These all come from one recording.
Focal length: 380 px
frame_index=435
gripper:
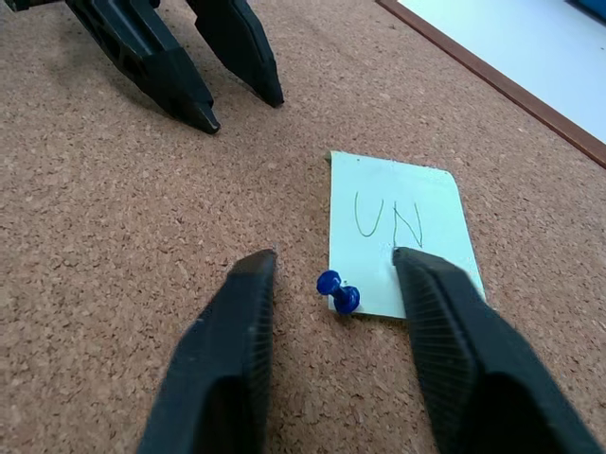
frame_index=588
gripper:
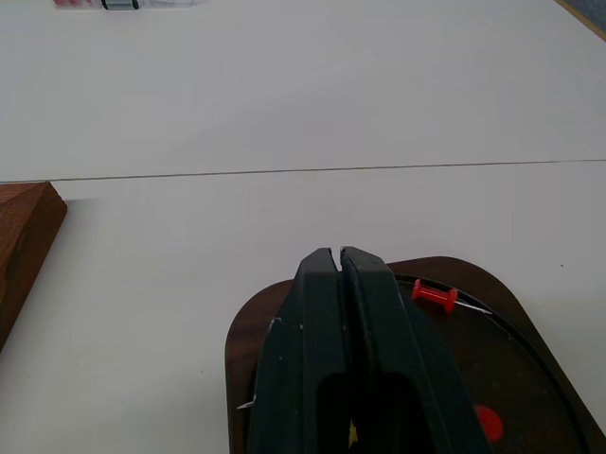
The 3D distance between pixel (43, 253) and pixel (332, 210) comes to 123 millimetres.
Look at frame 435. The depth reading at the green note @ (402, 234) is 112 millimetres.
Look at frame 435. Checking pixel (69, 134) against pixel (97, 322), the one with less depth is pixel (97, 322).
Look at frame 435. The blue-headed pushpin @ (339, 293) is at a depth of 87 millimetres.
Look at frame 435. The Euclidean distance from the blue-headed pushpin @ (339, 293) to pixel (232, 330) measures 31 millimetres.
